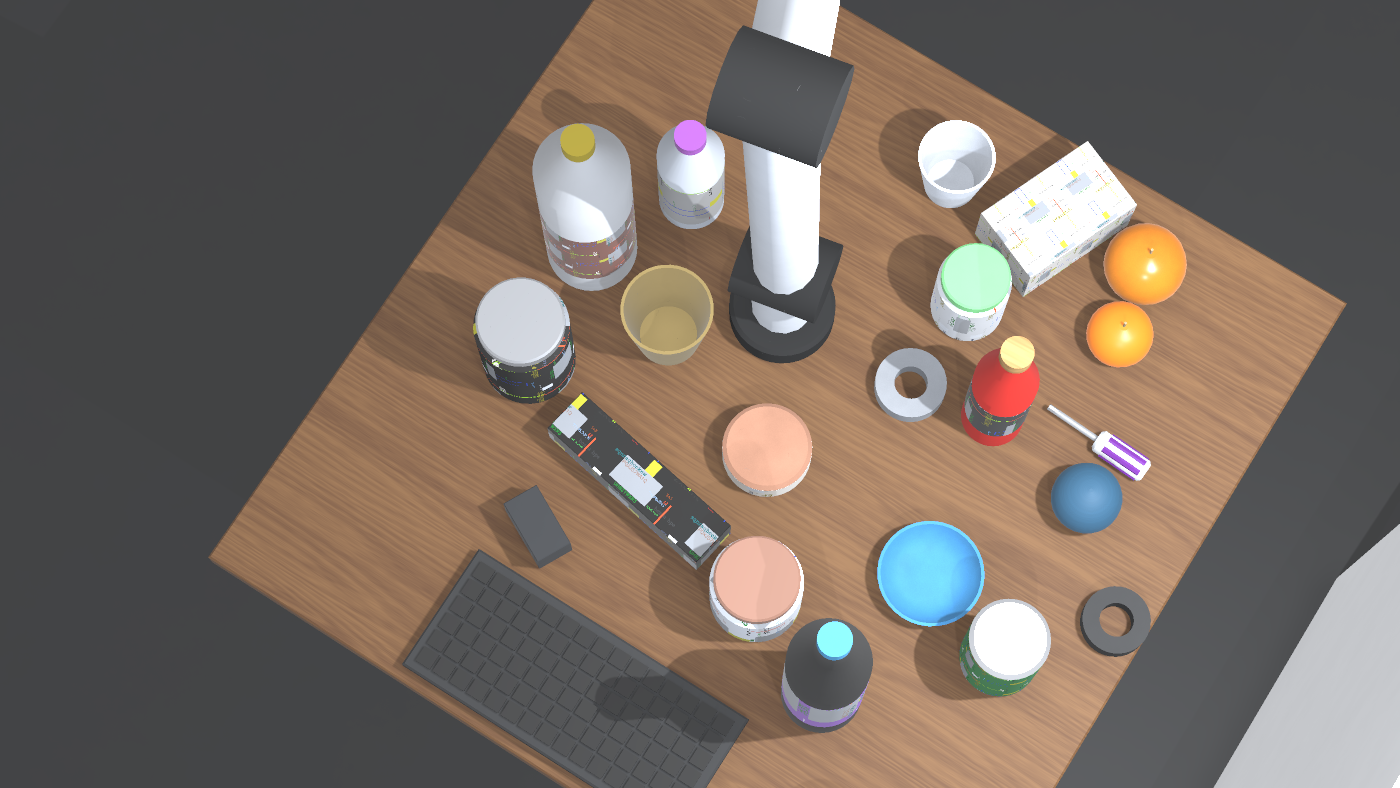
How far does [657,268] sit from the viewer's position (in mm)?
2644

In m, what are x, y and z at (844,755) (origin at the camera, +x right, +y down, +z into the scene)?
(0.134, 0.336, 2.618)

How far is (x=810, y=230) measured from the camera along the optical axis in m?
2.342

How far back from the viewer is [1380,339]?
3649 millimetres

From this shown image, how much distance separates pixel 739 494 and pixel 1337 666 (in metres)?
0.748

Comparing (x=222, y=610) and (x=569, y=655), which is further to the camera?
(x=222, y=610)

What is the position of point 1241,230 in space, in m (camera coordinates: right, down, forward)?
(0.709, -0.214, 3.687)

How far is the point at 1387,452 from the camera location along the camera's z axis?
3612 mm

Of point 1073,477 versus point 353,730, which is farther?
point 353,730

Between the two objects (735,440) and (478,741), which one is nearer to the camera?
(735,440)

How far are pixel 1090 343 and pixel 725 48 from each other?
0.469 m

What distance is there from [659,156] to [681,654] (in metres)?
0.467

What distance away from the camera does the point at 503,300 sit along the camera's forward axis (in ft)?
8.466

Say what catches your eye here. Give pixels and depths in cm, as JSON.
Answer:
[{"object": "box", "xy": [639, 480], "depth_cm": 264.5}]

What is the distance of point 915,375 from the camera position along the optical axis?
270.9 centimetres

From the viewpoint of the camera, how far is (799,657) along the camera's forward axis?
7.964 feet

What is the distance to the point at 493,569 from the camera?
8.680 ft

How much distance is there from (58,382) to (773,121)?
1.892 meters
